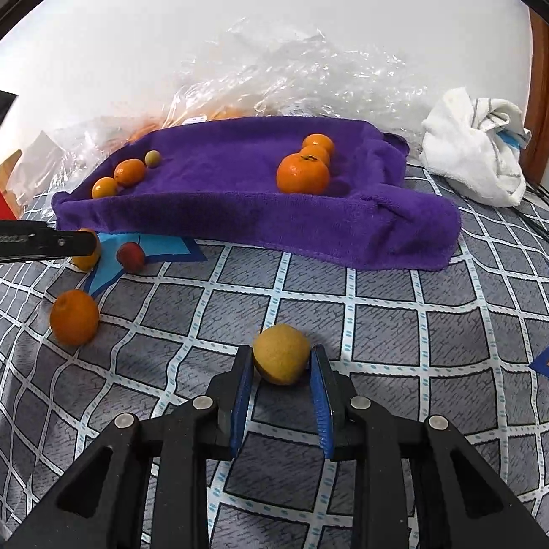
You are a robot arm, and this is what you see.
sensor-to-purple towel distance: 24 cm
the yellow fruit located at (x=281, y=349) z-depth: 11 cm
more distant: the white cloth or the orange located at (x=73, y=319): the white cloth
